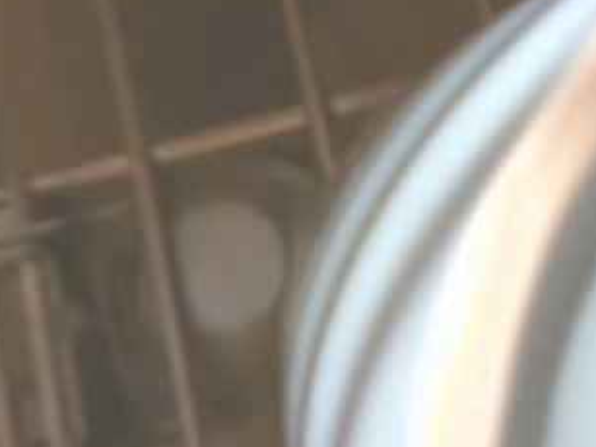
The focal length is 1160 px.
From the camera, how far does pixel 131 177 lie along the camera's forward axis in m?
0.208

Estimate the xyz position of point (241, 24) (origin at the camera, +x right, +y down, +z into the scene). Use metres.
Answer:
(-0.010, -0.036, 0.214)

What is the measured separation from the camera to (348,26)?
210 mm

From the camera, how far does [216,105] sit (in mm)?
215

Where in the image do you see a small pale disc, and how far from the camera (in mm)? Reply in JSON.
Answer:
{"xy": [228, 267], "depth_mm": 206}

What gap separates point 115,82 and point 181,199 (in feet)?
0.079

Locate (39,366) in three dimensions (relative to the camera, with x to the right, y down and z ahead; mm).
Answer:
(-44, 24, 201)

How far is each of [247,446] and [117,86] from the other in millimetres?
69

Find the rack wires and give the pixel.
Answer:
(156, 282)

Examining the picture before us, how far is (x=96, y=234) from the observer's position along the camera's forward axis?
0.700 ft

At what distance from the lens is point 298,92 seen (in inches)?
8.34

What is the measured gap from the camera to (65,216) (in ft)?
0.693

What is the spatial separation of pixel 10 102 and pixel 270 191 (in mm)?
52

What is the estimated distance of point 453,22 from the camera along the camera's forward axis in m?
0.208

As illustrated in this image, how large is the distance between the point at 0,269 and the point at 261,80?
0.188 ft

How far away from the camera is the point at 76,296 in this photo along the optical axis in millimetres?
211
